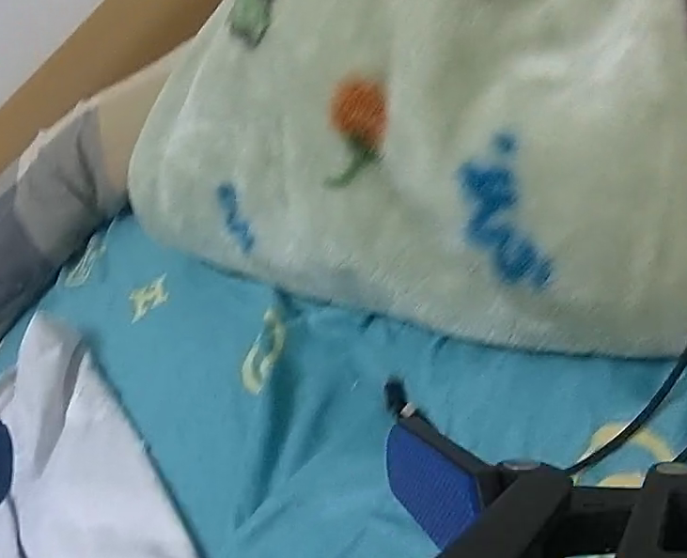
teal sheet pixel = (303, 395)
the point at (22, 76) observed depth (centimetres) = 110.4
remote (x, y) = Not visible
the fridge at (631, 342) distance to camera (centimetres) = Not visible
